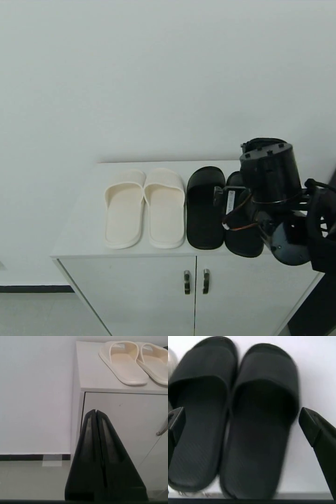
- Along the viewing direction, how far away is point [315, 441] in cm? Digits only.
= 11.1
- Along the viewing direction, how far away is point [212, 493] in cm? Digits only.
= 20.5
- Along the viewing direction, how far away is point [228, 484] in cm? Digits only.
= 19.4
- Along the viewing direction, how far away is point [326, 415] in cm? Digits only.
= 26.7
